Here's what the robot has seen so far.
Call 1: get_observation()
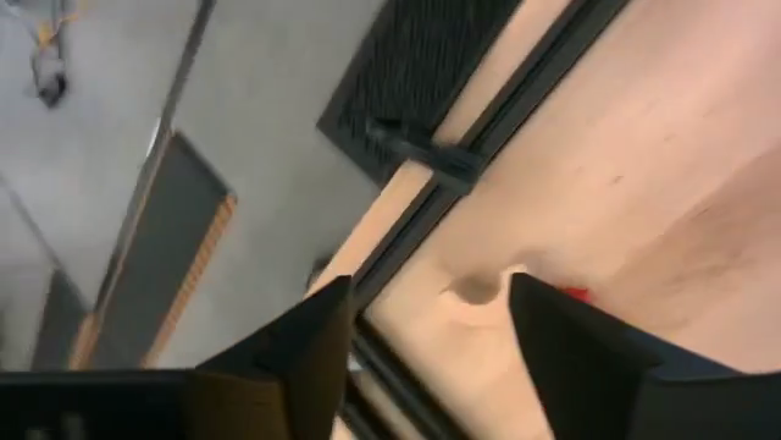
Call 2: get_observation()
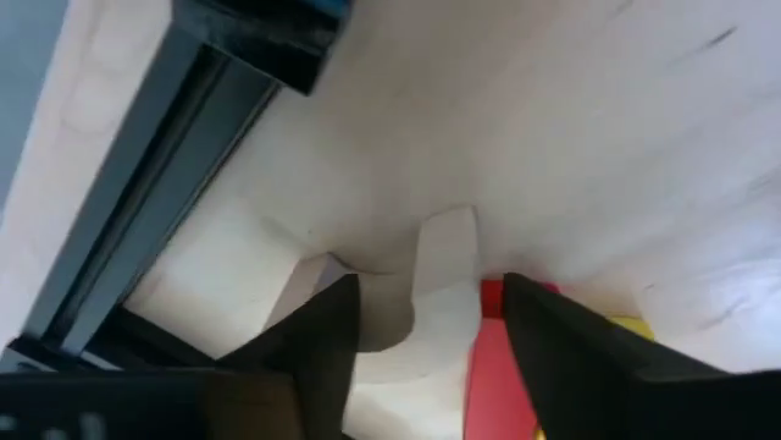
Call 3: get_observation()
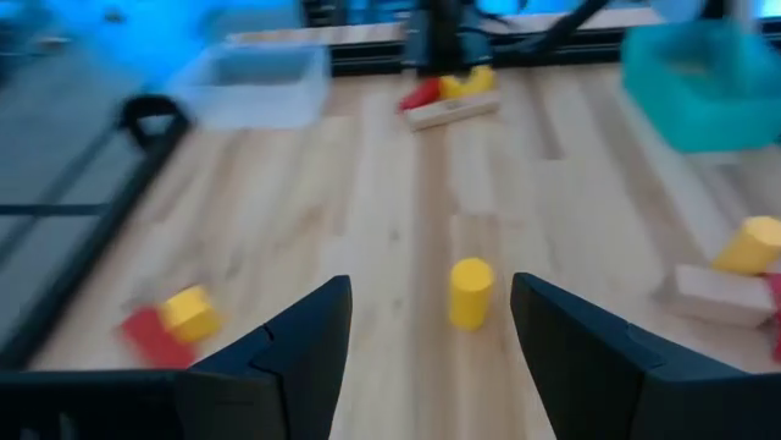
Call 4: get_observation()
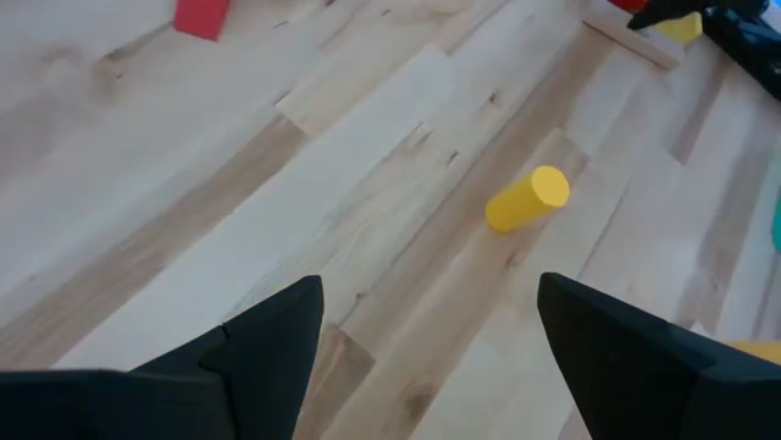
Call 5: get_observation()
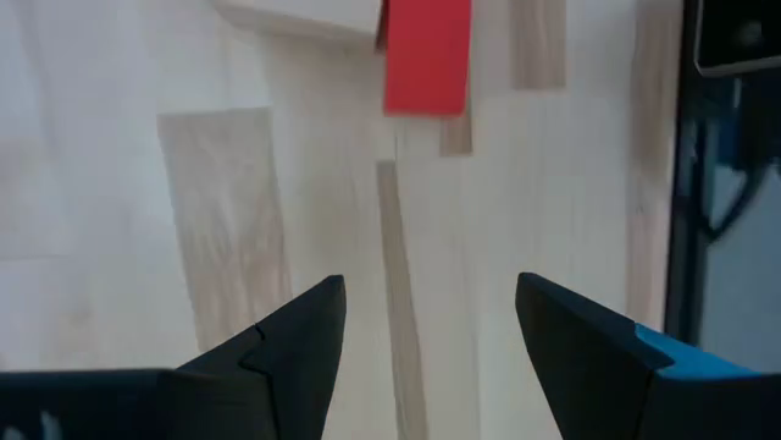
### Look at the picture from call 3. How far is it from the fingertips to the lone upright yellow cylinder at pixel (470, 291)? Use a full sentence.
The lone upright yellow cylinder at pixel (470, 291) lies roughly 175 millimetres from the fingertips.

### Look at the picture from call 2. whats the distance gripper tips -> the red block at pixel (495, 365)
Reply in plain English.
Straight-line range from the fingertips to the red block at pixel (495, 365): 36 millimetres.

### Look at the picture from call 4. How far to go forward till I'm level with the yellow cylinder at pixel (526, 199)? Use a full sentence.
The approach-axis offset between the TCP and the yellow cylinder at pixel (526, 199) is 155 millimetres.

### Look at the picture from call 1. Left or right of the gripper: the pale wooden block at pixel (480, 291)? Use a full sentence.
The side of the gripper that the pale wooden block at pixel (480, 291) is on is the right.

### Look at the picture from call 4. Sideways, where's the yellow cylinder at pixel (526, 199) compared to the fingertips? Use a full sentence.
Taken left-right from the claw, the yellow cylinder at pixel (526, 199) is located 77 millimetres right.

